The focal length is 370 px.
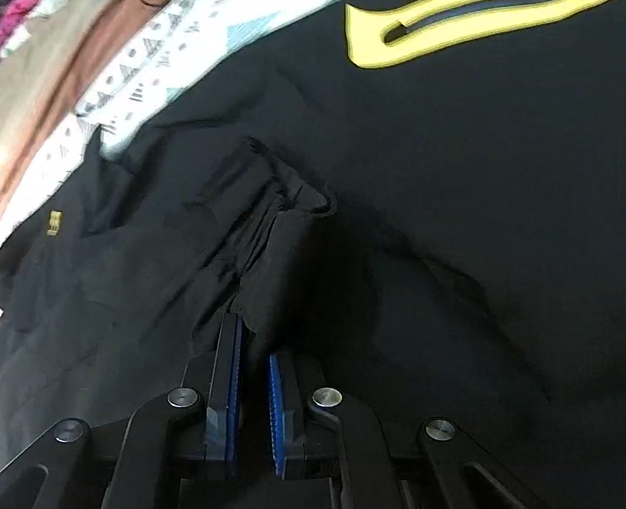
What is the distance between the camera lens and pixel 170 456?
6.3 cm

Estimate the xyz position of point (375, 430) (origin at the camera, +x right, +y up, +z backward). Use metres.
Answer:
(0.014, -0.038, -0.074)

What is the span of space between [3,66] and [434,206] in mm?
1374

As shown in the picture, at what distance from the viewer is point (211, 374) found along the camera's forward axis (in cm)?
9.3

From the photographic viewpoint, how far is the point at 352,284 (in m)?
0.137

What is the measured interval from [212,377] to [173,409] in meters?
0.017

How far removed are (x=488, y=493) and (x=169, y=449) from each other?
6.5 centimetres

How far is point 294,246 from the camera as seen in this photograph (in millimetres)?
119

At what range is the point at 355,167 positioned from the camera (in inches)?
6.08

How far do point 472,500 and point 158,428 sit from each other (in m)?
0.064

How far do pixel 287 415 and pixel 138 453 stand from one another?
0.111 feet

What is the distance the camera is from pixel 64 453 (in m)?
0.055

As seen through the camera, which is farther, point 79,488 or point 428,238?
point 428,238

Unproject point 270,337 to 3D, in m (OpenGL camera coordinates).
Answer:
(-0.013, -0.026, -0.114)

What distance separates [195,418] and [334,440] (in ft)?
0.102

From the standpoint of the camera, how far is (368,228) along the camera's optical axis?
0.143 m

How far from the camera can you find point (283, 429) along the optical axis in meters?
0.075

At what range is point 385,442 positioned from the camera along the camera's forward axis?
70mm

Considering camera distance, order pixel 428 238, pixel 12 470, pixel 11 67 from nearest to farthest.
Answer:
pixel 12 470 < pixel 428 238 < pixel 11 67

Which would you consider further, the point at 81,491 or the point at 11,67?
the point at 11,67

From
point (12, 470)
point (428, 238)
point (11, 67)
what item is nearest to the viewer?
point (12, 470)

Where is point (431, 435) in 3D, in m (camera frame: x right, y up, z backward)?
(0.027, -0.040, -0.074)
